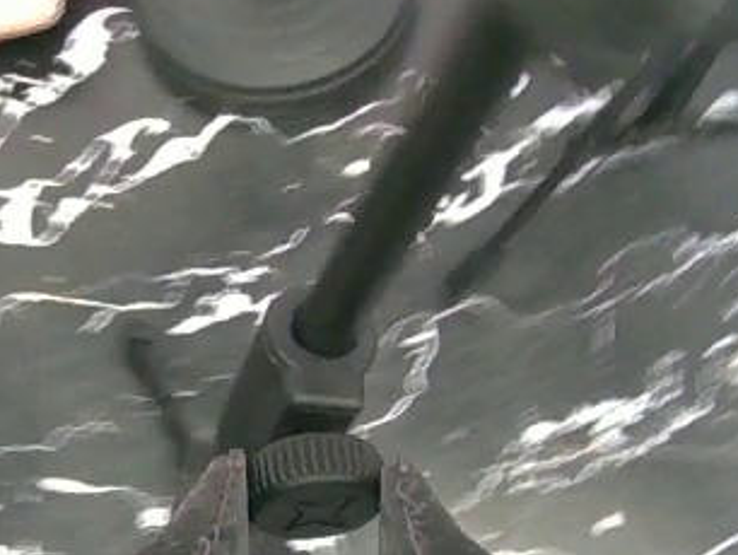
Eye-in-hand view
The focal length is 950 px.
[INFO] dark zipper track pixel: dark zipper track not visible
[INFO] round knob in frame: yes
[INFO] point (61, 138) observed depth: 14 inches
